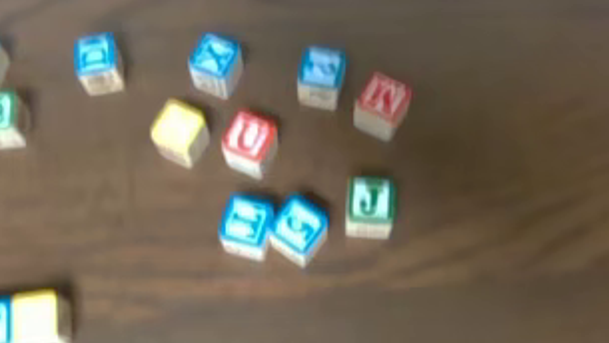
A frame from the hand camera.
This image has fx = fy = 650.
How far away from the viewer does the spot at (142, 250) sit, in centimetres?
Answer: About 45.7 centimetres.
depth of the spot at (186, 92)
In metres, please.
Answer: Around 0.507 metres.
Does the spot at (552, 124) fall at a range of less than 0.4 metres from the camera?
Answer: no
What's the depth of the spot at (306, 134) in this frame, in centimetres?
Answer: It's 49.1 centimetres away.
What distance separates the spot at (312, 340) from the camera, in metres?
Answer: It's roughly 0.432 metres from the lens.
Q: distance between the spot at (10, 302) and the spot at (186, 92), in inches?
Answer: About 8.0 inches apart.
